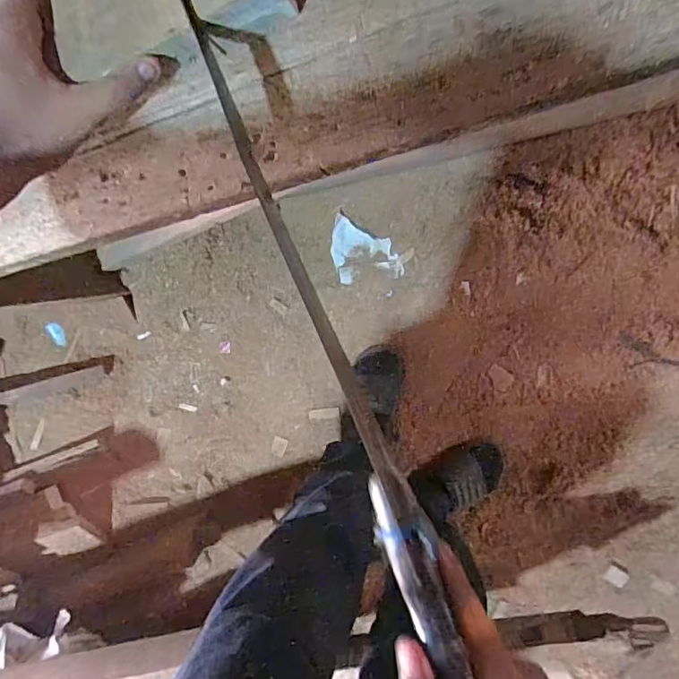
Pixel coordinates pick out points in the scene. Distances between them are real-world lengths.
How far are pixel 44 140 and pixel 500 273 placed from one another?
895 mm

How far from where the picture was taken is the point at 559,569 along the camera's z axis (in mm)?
1062

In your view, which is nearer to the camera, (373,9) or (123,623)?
(373,9)

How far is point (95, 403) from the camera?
42.94 inches

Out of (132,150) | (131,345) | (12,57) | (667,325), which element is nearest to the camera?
(12,57)

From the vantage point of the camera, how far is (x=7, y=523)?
1.020m

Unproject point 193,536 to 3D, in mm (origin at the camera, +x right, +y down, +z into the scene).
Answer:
(-316, 427, 1128)

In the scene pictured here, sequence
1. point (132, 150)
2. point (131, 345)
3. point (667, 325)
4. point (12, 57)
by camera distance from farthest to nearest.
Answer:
point (131, 345)
point (667, 325)
point (132, 150)
point (12, 57)

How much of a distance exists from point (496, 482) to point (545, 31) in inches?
37.55

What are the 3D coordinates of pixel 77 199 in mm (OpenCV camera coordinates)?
(-186, -100, 368)

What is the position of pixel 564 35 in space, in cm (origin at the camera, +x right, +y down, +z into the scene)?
(12.4, -16.8, 28.7)

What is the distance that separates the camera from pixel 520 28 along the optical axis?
0.290 metres

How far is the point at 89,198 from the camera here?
366 mm

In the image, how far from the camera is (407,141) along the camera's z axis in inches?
12.53

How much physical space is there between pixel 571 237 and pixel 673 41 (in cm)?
77.9

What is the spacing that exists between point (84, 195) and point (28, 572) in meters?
0.966

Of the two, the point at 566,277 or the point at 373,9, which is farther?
the point at 566,277

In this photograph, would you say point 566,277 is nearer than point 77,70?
No

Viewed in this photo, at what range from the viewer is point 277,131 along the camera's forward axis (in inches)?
12.87

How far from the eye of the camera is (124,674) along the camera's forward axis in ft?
2.494

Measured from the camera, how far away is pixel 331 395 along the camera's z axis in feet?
3.655

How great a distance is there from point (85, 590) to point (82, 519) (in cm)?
14.1

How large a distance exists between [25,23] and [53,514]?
1.008m
